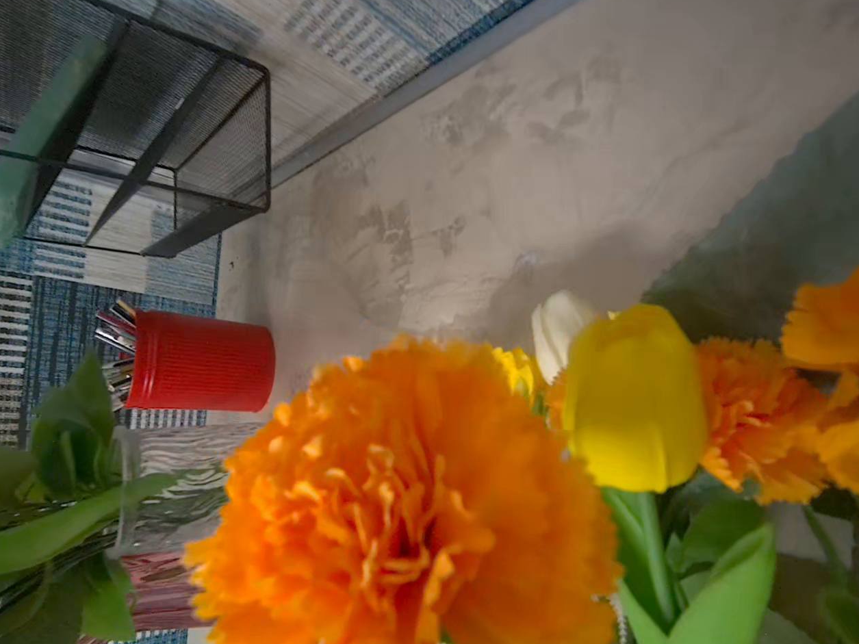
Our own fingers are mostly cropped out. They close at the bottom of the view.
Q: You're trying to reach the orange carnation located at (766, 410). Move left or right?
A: Right
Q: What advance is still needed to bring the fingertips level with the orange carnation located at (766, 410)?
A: 4.1 centimetres
